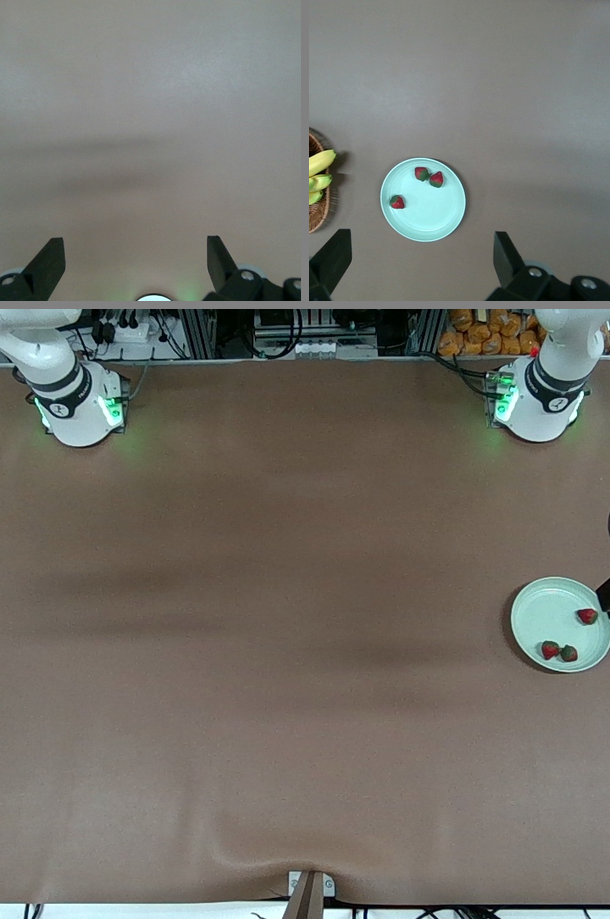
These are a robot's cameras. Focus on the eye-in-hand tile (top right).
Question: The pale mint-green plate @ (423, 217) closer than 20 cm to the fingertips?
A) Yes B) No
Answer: B

